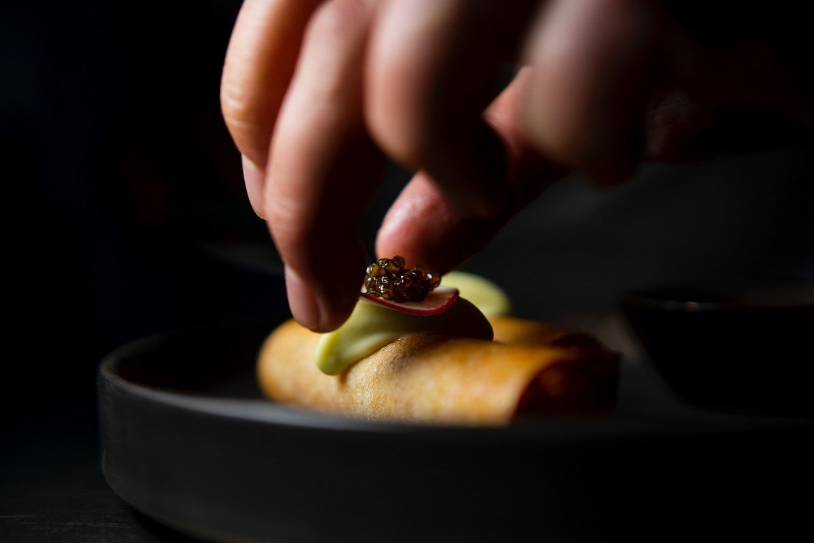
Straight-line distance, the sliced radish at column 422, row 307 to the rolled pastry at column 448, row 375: 1.9 centimetres.
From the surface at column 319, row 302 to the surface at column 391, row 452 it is 3.8 centimetres.
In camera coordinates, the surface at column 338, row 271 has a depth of 19.6 centimetres.
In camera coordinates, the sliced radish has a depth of 23.5 centimetres.
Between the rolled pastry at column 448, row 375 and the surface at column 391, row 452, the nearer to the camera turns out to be the surface at column 391, row 452.
